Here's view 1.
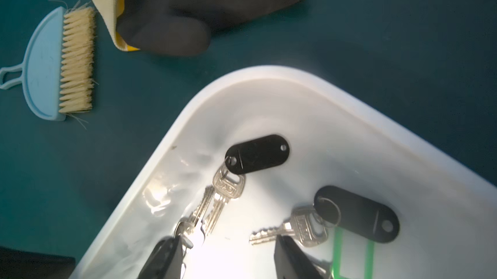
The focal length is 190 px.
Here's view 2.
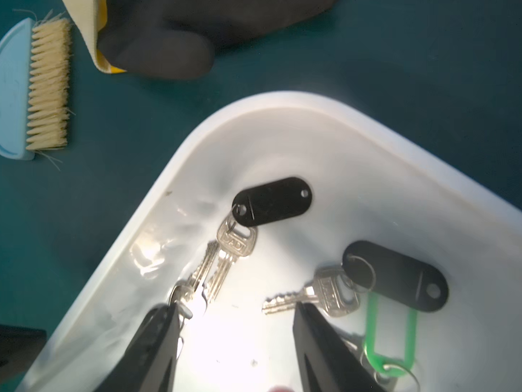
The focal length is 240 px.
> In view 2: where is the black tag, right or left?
right
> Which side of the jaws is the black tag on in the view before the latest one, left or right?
right
